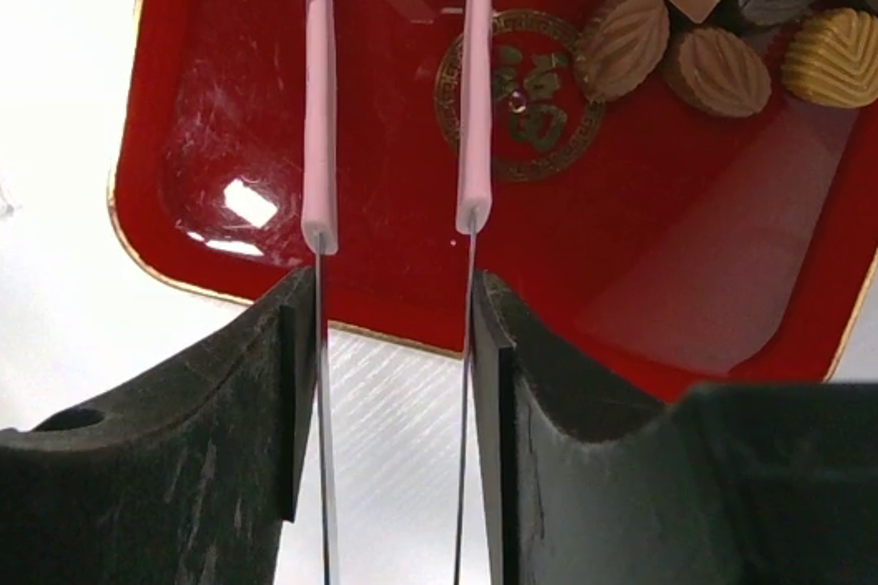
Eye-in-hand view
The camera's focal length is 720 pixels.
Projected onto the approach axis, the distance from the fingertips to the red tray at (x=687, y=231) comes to 6.6 cm.
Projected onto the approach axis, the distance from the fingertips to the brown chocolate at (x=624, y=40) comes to 9.2 cm.
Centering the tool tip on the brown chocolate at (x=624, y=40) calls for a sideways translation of 6.5 cm to the right.
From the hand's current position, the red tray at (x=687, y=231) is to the right.
